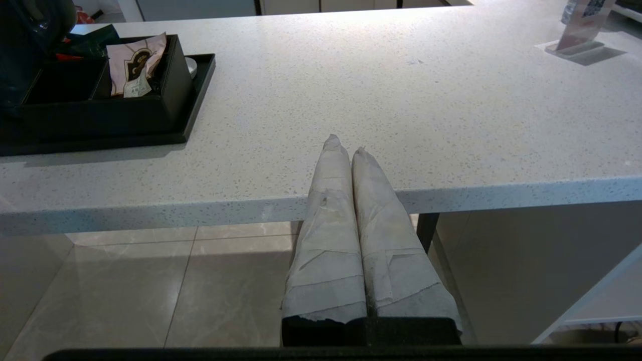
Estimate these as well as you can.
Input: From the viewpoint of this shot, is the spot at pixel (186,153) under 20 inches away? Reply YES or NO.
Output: YES
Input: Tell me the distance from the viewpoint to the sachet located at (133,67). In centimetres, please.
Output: 38.5 centimetres
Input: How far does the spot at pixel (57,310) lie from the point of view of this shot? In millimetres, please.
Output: 1141 millimetres
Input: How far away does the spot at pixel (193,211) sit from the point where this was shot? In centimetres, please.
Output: 31.3 centimetres
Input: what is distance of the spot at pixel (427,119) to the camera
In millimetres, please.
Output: 399 millimetres
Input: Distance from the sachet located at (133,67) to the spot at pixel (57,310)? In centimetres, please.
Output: 120.8 centimetres
